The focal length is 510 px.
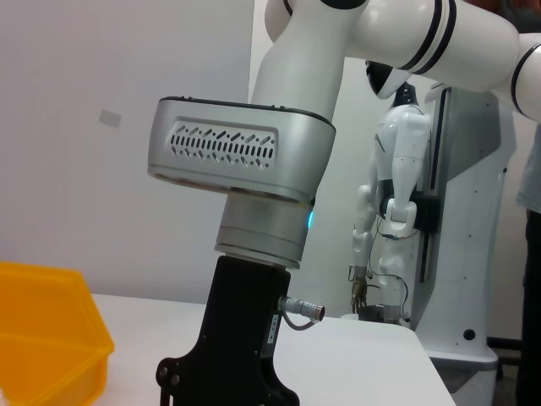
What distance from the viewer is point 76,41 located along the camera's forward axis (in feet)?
2.506

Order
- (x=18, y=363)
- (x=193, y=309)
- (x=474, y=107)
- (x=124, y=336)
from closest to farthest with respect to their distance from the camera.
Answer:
(x=18, y=363) → (x=124, y=336) → (x=193, y=309) → (x=474, y=107)

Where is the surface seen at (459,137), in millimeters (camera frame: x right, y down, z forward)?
(709, -248, 1890)

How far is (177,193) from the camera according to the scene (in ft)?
2.597

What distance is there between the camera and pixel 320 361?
1.920 ft

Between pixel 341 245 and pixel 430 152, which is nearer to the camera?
pixel 430 152

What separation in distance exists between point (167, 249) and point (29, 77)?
0.326m

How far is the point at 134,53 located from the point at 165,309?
14.84 inches

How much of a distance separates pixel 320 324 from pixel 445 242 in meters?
1.360

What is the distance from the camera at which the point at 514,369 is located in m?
2.491

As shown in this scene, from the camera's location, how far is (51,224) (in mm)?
795

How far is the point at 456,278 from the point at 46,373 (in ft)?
5.764

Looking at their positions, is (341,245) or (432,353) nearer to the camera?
(432,353)

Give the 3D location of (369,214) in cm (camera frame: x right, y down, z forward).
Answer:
(46.8, 4.0, 229.2)

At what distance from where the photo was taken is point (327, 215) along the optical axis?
283.3 centimetres

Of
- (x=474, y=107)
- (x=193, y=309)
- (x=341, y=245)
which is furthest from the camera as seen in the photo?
(x=341, y=245)

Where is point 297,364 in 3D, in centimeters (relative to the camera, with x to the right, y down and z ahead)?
(3.7, 17.6, 57.3)

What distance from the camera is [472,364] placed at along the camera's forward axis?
6.243 ft

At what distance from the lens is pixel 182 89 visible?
0.775m

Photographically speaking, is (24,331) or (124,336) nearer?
(24,331)

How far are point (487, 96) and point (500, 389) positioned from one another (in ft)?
4.327

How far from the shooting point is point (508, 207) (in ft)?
9.095

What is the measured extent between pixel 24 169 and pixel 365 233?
1735 mm
